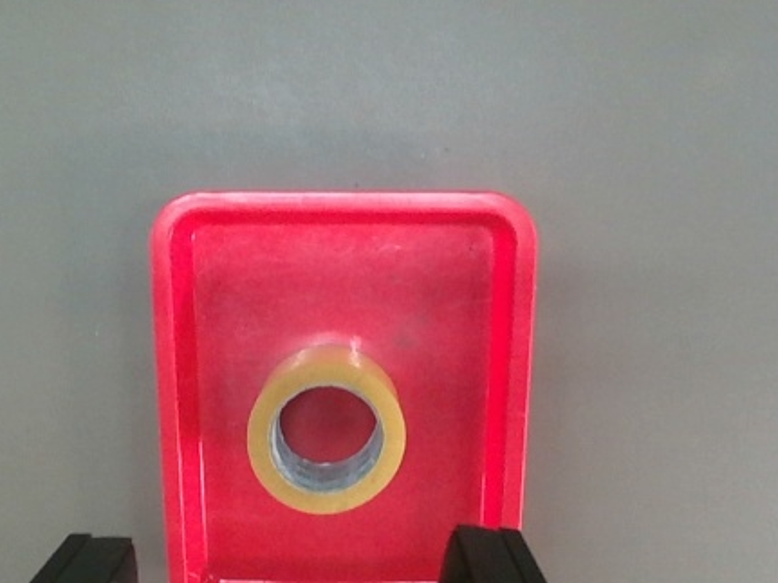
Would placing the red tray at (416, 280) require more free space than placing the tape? yes
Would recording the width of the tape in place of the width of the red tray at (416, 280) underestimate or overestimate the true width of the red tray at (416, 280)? underestimate
